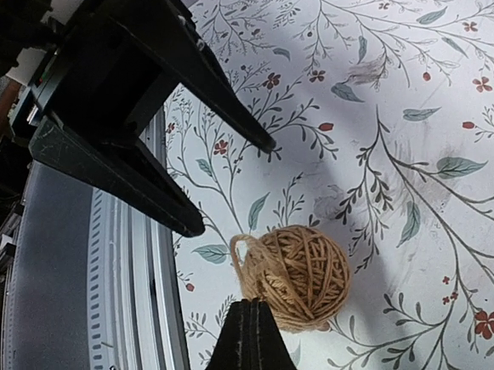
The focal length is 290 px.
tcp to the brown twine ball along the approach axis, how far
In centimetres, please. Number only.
2.4
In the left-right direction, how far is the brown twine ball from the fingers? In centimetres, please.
right 1.9
